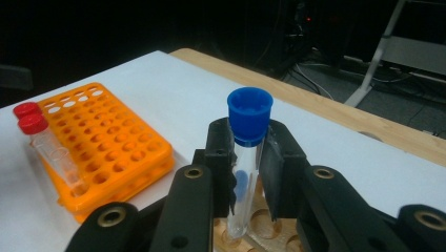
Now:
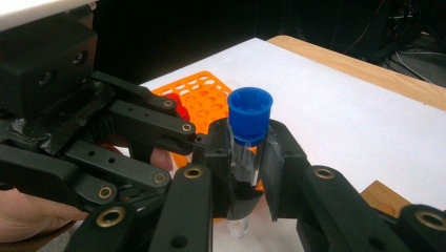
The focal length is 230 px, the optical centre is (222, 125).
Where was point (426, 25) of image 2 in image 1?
[314, 42]
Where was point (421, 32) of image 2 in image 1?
[312, 47]
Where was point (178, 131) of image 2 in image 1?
moved
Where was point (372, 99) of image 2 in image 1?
hidden
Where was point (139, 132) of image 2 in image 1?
out of view
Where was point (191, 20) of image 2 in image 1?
[101, 33]
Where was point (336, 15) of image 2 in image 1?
[243, 31]
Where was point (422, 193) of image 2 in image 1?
hidden
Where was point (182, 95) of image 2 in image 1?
[67, 107]
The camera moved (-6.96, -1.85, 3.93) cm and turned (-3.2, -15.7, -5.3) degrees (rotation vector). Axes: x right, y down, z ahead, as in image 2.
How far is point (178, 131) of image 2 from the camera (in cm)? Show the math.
In image 1: it moved, so can't triangulate
Depth by eye ≈ 12.7 cm
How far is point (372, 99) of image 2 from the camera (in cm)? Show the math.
In image 1: hidden, so can't triangulate
Depth by eye ≈ 36.7 cm
